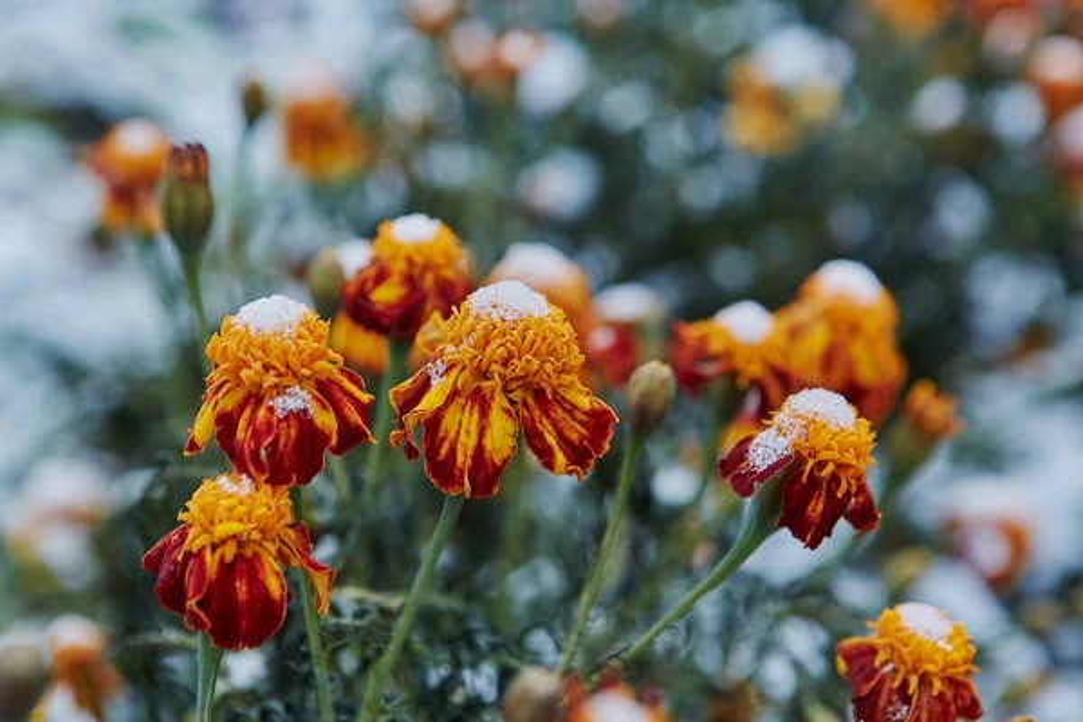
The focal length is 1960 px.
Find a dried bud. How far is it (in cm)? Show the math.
Position in the image: (186, 197)
Endpoints: (186, 143), (188, 253)
Apparent span = √((188 − 186)² + (253 − 143)²) = 110 px
Actual span ≈ 2.5 cm
Distance = focal length × actual span / apparent span = 1960 × 2.5 / 110 = 44.5 cm
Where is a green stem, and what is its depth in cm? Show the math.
Position in the image: (601, 553)
Endpoints: (562, 675), (639, 437)
Apparent span = √((639 − 562)² + (675 − 437)²) = 250 px
Actual span ≈ 4.9 cm
Distance = focal length × actual span / apparent span = 1960 × 4.9 / 250 = 38.4 cm
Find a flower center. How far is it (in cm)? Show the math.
Position in the image: (509, 338)
Endpoints: (444, 327), (578, 349)
Apparent span = √((578 − 444)² + (349 − 327)²) = 136 px
Actual span ≈ 2.6 cm
Distance = focal length × actual span / apparent span = 1960 × 2.6 / 136 = 37.5 cm
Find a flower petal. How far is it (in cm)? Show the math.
Position in the image: (468, 437)
Endpoints: (466, 381), (468, 495)
Apparent span = √((468 − 466)² + (495 − 381)²) = 114 px
Actual span ≈ 2.1 cm
Distance = focal length × actual span / apparent span = 1960 × 2.1 / 114 = 36.1 cm
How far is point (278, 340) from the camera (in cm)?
36.4
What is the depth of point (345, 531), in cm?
42.9
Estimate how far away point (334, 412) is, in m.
0.364
